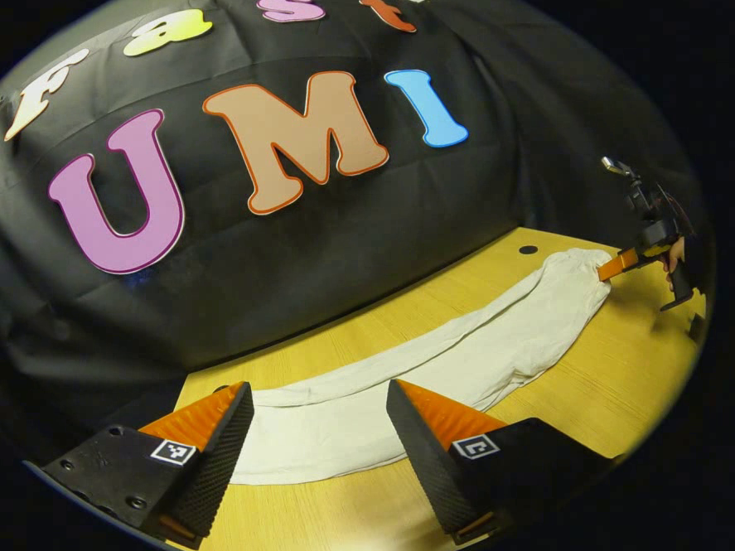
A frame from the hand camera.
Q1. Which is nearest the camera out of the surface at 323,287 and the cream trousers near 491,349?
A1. The cream trousers near 491,349, by the look of it.

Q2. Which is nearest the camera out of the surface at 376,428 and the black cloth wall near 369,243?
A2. The surface at 376,428, by the look of it.

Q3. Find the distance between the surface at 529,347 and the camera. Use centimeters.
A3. I'd estimate 34.4 centimeters.

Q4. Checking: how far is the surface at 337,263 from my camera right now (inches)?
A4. That's 21.9 inches.

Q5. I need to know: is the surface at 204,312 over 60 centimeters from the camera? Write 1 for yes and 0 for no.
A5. 0

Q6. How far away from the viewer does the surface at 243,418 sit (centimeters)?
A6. Its depth is about 10.8 centimeters.

